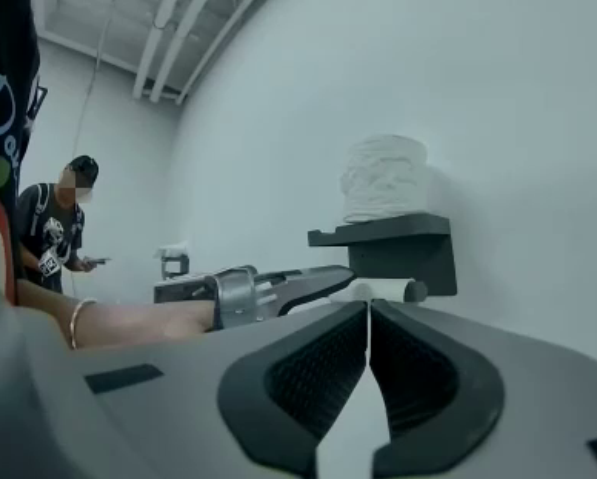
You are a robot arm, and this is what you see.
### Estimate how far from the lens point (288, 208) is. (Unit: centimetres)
52.8 centimetres

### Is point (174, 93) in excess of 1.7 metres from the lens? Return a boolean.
True

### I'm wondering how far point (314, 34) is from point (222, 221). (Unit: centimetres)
67.8 centimetres

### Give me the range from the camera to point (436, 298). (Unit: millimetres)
268 millimetres

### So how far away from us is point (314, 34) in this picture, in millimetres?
525 millimetres

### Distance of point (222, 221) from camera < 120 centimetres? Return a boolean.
True

